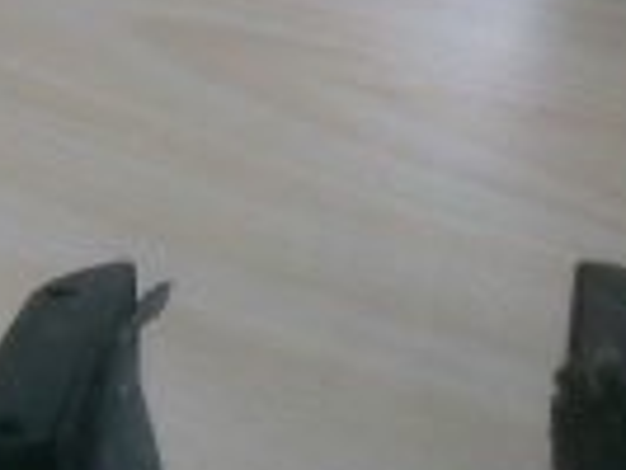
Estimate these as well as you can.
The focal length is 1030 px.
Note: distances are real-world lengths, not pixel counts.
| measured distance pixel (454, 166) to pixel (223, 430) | 0.07m |
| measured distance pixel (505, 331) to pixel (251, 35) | 0.09m |
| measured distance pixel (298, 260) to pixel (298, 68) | 0.05m |
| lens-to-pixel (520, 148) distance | 0.20m |
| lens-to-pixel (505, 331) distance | 0.17m |
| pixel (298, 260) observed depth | 0.18m |
